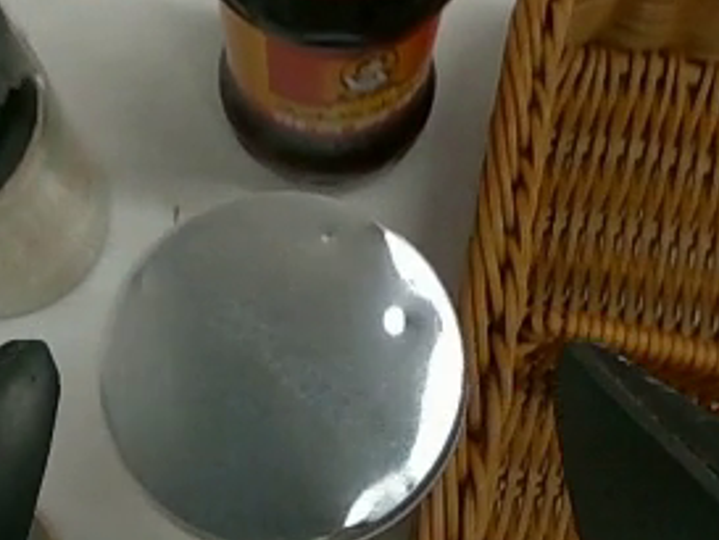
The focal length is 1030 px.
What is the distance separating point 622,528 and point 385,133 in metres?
0.191

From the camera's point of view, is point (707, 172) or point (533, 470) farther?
point (707, 172)

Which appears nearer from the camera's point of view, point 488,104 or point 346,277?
point 346,277

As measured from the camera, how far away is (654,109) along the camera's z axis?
1.076 ft

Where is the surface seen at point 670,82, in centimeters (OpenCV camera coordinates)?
(9.9, -6.0, 32.8)

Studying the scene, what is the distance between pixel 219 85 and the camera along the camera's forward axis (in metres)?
0.312

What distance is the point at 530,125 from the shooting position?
26.8 cm

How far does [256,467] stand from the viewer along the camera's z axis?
0.521 feet

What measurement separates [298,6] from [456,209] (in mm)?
127

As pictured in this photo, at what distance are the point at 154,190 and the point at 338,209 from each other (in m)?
0.165

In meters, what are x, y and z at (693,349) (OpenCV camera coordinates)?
(0.081, 0.019, 0.252)

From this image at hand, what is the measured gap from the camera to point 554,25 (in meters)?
0.274

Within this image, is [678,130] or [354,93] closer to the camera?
[354,93]

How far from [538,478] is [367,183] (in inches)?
4.09

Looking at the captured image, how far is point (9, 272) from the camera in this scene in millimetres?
272

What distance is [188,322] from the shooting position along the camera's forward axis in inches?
6.48

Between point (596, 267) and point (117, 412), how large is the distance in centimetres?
18.9

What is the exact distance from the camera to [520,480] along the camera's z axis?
0.297 metres

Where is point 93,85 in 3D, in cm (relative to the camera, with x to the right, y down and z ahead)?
(-8.6, -6.0, 32.9)

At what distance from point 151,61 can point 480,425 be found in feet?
0.541

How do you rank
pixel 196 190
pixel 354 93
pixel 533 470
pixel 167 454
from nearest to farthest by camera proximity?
pixel 167 454 < pixel 354 93 < pixel 533 470 < pixel 196 190

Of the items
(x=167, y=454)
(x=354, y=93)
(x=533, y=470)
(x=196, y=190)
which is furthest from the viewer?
(x=196, y=190)

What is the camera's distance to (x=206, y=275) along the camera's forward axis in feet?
0.544
